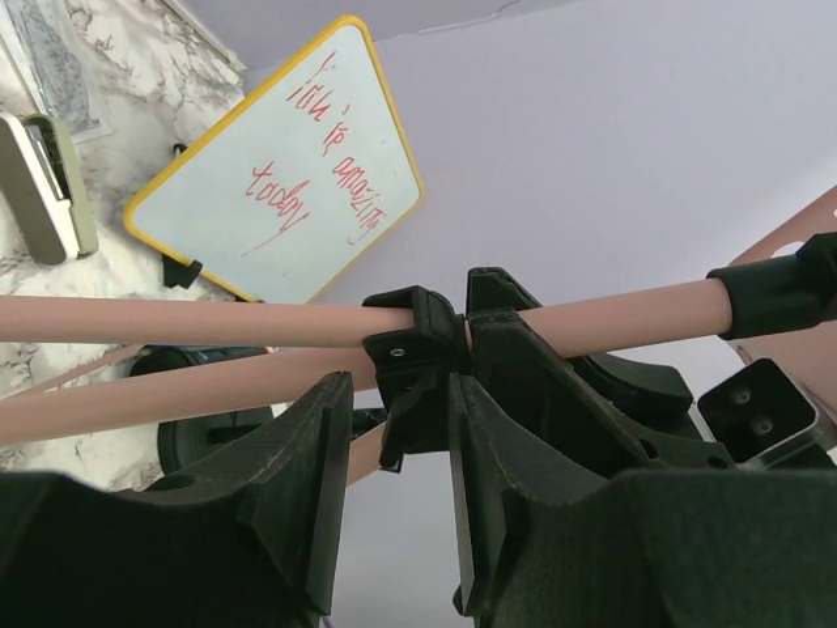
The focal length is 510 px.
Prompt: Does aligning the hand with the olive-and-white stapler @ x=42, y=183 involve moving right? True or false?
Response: false

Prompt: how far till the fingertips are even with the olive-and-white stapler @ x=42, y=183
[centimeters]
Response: 21.7cm

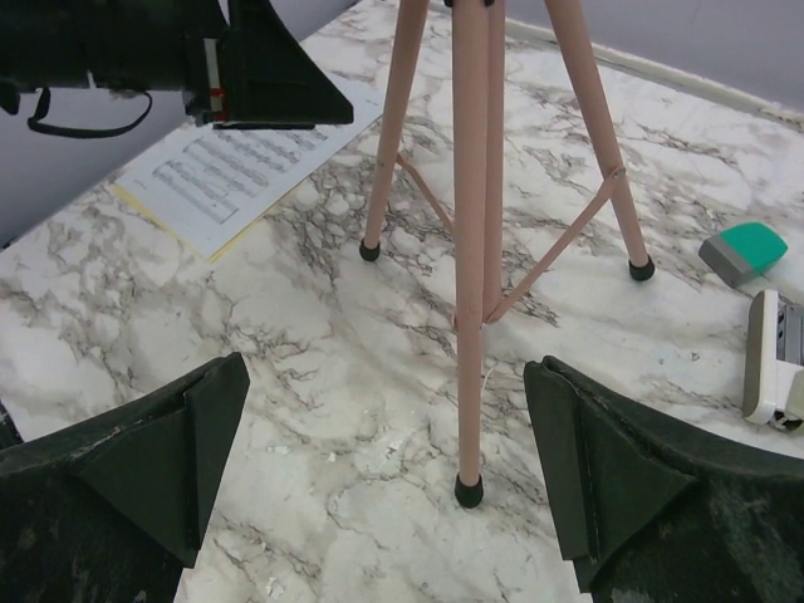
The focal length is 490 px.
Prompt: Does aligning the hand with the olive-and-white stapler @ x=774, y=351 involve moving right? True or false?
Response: true

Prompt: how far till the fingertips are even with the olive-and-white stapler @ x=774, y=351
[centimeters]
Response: 11.2cm

